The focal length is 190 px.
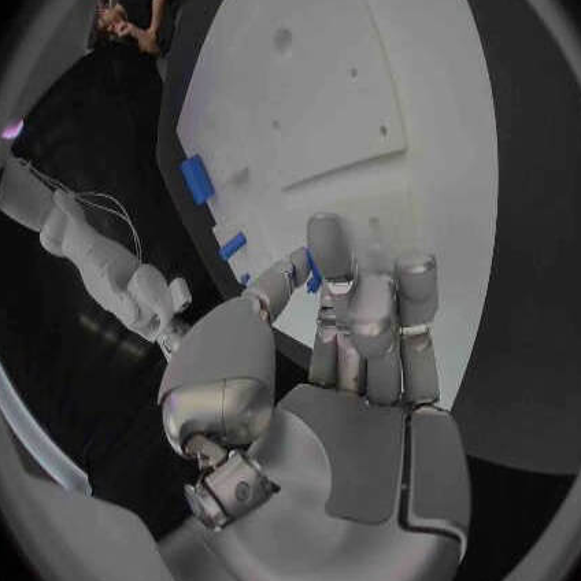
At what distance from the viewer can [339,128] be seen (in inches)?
3.72

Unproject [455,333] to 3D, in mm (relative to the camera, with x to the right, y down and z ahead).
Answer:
(133, 30, 114)

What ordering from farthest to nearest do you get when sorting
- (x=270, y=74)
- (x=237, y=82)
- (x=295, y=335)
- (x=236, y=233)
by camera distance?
(x=295, y=335)
(x=236, y=233)
(x=237, y=82)
(x=270, y=74)

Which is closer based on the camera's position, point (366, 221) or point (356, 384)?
point (356, 384)

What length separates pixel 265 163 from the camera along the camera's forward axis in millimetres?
162

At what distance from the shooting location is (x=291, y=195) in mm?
164

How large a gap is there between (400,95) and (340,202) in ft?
0.230

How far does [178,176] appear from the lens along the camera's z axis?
38.6 cm

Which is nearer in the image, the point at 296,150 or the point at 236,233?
the point at 296,150

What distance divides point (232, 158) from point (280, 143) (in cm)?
6.6

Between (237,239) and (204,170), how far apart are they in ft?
0.367

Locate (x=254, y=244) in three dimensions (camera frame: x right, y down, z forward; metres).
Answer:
(-0.049, -0.049, 0.247)

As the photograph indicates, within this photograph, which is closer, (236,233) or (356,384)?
(356,384)

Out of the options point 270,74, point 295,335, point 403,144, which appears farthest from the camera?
point 295,335

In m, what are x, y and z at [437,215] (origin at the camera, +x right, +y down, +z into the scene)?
(0.088, -0.035, 0.087)

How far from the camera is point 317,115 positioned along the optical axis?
0.324 ft

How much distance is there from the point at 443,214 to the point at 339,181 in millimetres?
73

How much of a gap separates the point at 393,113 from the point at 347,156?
3.7 centimetres

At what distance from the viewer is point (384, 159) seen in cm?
9.3

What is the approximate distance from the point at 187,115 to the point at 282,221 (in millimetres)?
218

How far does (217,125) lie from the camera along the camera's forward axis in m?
0.152

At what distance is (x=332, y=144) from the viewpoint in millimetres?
104

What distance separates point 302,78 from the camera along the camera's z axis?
90 mm
